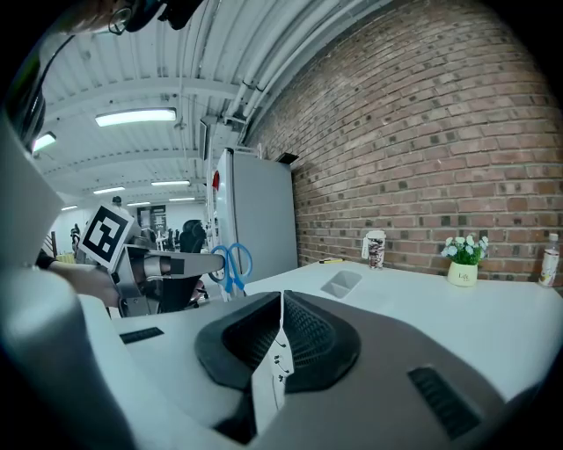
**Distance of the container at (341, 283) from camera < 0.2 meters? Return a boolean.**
False

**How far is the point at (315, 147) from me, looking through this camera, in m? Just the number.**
0.887

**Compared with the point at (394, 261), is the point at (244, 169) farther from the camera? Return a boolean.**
True

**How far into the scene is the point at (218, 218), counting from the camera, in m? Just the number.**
1.055

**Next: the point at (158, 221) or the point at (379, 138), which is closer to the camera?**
point at (379, 138)

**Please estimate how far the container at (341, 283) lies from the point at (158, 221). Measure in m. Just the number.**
5.070

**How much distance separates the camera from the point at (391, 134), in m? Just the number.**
0.467

